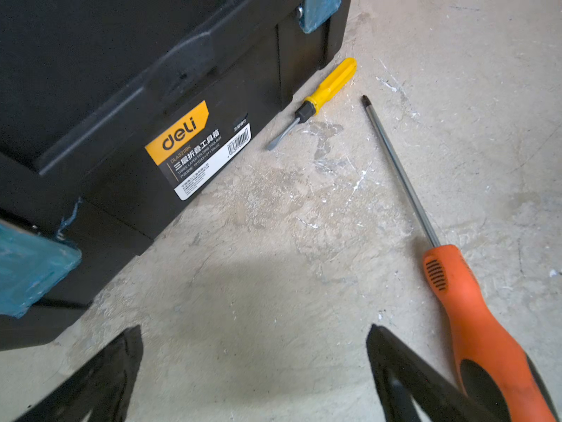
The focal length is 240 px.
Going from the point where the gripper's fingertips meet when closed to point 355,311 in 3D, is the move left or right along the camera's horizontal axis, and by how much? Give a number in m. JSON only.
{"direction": "right", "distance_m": 0.061}

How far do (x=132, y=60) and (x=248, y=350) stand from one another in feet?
0.575

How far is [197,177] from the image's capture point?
191 millimetres

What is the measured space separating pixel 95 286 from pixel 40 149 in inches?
4.57

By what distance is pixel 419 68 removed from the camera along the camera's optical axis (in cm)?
25.4

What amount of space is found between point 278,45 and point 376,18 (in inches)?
7.44

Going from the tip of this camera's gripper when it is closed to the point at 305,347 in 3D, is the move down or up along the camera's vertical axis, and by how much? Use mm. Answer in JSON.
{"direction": "down", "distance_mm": 38}

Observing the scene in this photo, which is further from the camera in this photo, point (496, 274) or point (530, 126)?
point (530, 126)

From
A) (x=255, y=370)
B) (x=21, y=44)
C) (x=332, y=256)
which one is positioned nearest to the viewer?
(x=21, y=44)

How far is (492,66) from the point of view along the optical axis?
247 mm

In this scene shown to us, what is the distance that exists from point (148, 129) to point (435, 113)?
24.3 cm

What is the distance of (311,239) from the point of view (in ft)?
0.631

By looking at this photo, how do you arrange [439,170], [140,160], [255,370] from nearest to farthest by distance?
[140,160] → [255,370] → [439,170]

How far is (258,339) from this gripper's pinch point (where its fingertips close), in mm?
80

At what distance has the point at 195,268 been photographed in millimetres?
188

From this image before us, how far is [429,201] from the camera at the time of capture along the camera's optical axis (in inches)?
7.82

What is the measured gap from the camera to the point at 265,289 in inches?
7.06

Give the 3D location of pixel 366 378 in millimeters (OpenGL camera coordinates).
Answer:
(52, -98, -156)

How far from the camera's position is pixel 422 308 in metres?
0.170

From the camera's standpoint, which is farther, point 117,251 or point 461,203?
point 461,203

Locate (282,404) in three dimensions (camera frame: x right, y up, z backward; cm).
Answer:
(0.0, -11.5, -15.2)

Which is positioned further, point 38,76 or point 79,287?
point 79,287

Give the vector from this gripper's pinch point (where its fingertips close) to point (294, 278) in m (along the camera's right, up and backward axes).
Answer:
(0.019, 0.001, -0.086)

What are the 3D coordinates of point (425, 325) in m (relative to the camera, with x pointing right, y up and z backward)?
(0.093, -0.070, -0.166)

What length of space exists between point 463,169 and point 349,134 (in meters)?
0.093

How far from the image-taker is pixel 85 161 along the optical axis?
10.5cm

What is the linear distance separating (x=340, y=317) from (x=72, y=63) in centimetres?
19.6
